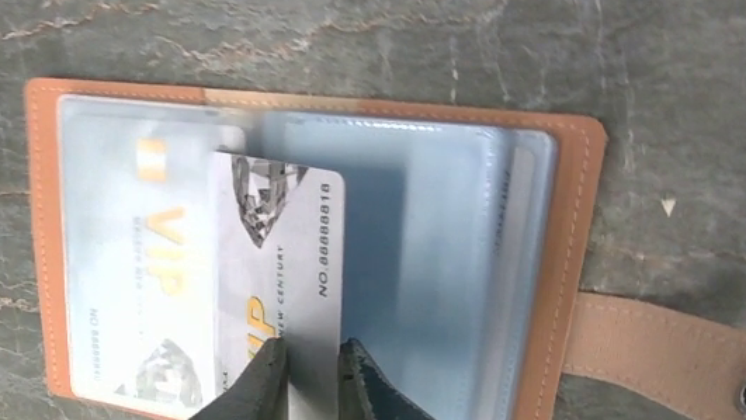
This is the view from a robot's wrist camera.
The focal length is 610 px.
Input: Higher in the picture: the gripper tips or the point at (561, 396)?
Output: The gripper tips.
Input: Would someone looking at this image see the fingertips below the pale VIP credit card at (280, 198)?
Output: Yes.
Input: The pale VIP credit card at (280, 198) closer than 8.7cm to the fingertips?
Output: Yes.
